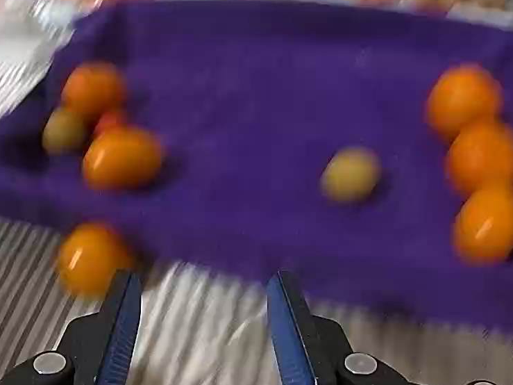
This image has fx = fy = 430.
I'd like to know the width of the small yellow-brown round fruit @ 350,178. Give it in centimeters. Leave out the unit. Answer: 2.5
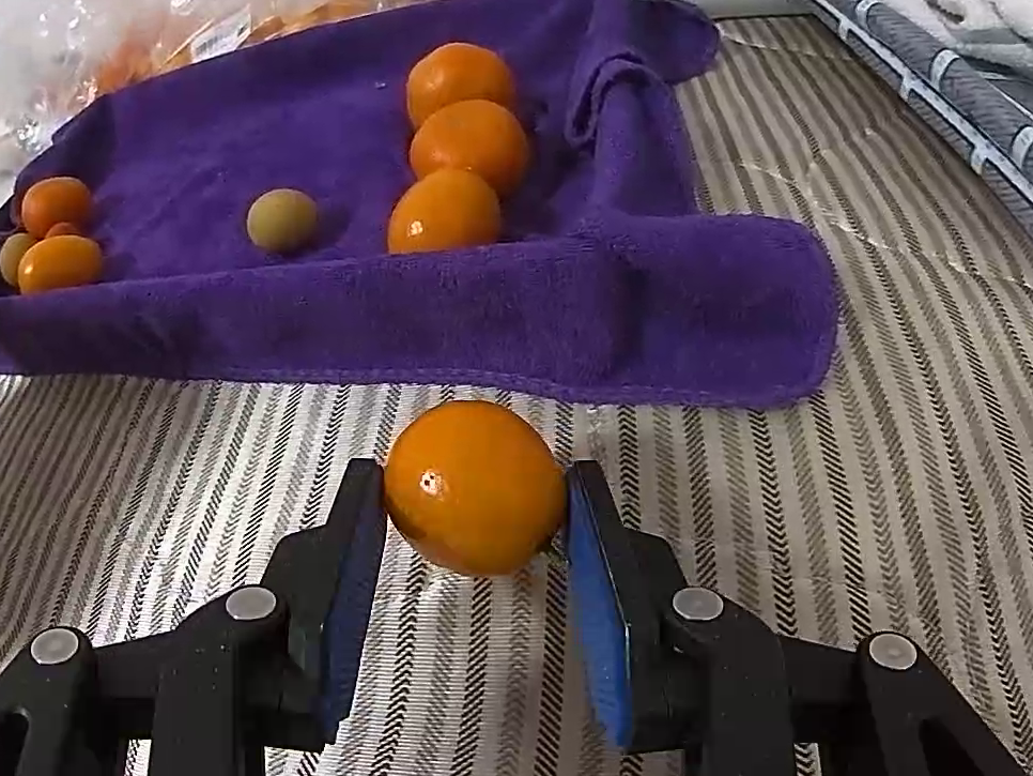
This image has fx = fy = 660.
I'd like to know the width of the round orange @ 475,492. Give it in centimeters. Leave out the unit. Answer: 3.2
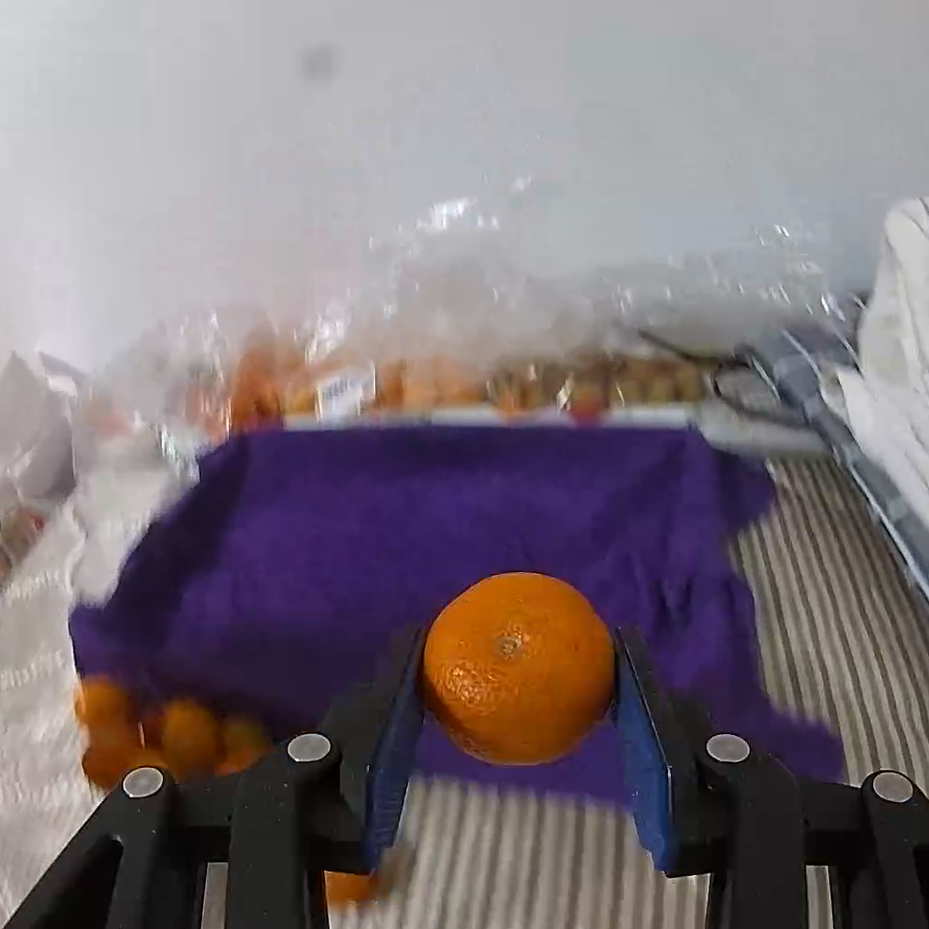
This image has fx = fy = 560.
I'd like to know the width of the small fruit @ 519,657. Give it in centimeters. Leave out the unit. Answer: 3.7
